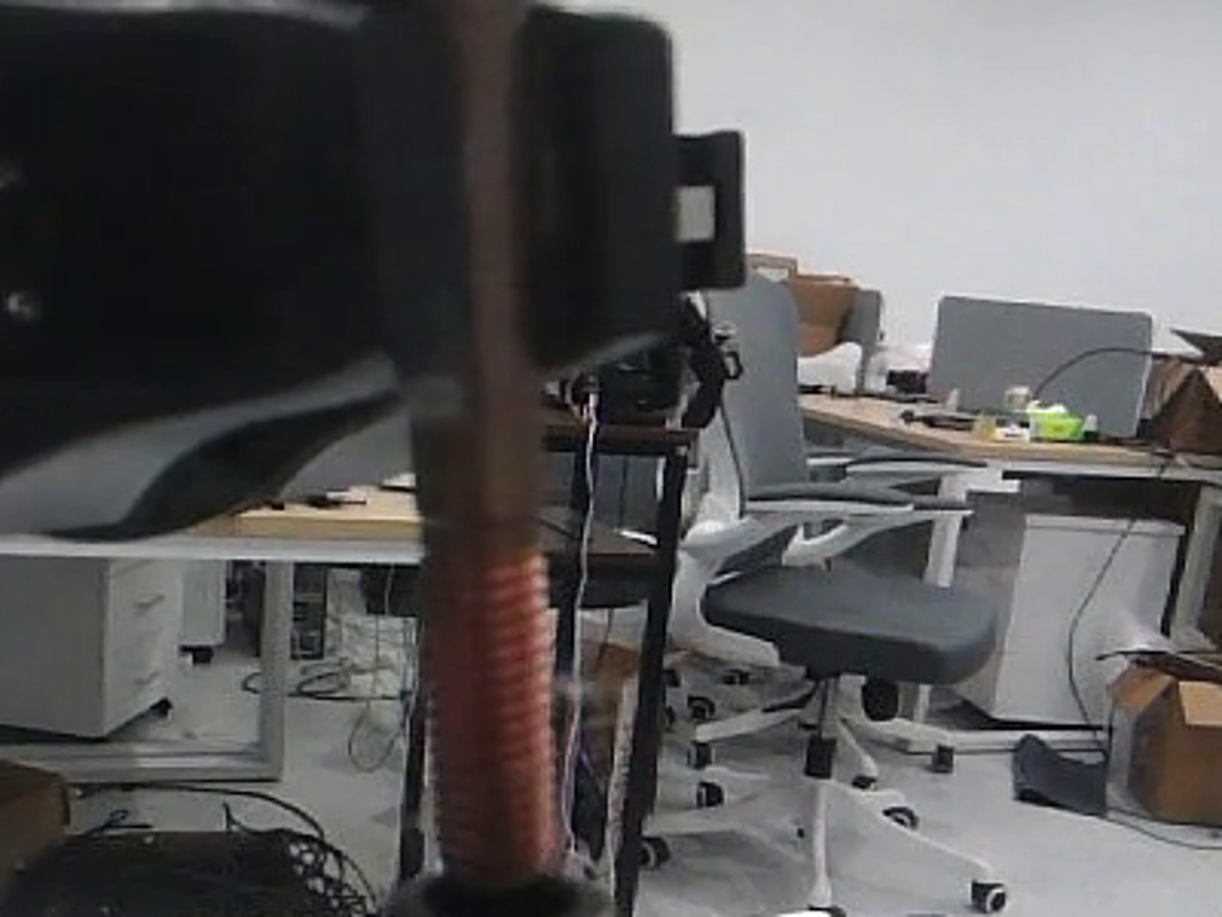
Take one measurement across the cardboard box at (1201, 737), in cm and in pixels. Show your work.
Real span ≈ 34.2 cm
Endpoints: (1192, 825), (1210, 667)
Span in pixels = √((1210 - 1192)² + (825 - 667)²) = 159 px
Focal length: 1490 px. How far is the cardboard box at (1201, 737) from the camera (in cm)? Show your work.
Depth = focal length × real span / span in pixels = 1490 × 34.2 / 159 = 320.5 cm
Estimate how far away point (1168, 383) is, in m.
3.509
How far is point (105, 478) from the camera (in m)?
0.138
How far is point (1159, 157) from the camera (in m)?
4.897
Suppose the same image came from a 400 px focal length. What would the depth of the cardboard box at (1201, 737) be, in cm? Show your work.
Depth = focal length × real span / span in pixels = 400 × 34.2 / 159 = 86.0 cm
